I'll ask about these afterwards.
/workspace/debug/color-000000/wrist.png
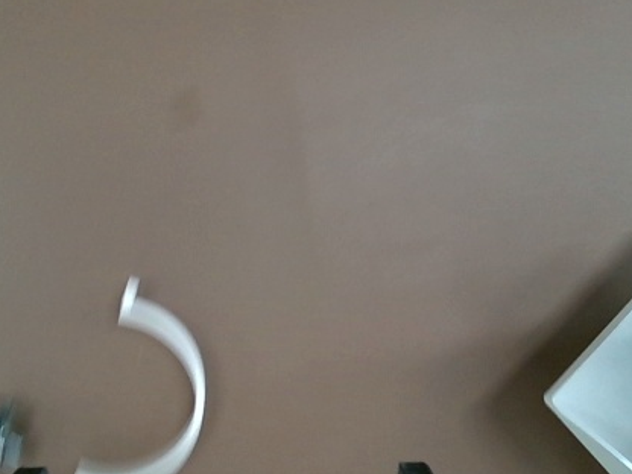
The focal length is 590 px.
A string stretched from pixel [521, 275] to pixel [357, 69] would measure 26 cm.
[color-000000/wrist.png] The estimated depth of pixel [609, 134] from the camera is 62 cm.
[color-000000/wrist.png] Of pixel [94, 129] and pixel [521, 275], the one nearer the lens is pixel [94, 129].
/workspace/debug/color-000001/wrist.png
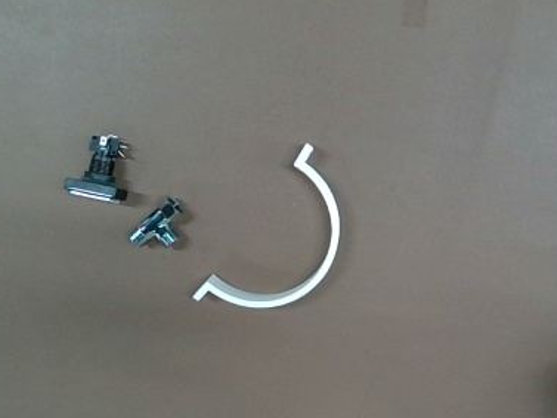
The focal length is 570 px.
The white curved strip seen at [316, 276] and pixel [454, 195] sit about 16 cm from each other.
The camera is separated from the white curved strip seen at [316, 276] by 58 cm.
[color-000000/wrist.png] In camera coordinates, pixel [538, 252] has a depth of 60 cm.
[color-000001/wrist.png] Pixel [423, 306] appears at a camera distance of 58 cm.
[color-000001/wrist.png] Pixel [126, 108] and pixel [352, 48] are 23 cm apart.
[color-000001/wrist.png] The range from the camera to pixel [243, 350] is 61 cm.
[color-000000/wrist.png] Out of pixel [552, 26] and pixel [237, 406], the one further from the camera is pixel [552, 26].
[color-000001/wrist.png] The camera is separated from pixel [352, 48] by 57 cm.
